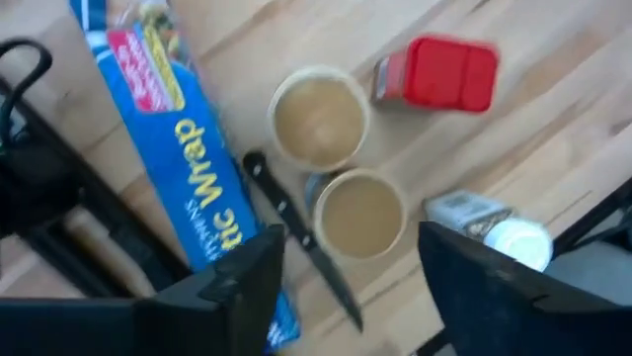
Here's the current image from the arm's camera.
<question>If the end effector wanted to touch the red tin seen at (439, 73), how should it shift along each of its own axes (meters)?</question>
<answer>0.072 m right, 0.050 m up, 0.132 m forward.</answer>
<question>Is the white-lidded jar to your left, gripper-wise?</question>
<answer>No.</answer>
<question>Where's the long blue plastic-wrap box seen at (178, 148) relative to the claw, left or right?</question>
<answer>Left.</answer>
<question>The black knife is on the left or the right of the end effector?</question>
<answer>Left.</answer>
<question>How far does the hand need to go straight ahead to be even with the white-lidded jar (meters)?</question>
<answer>Approx. 0.098 m.</answer>
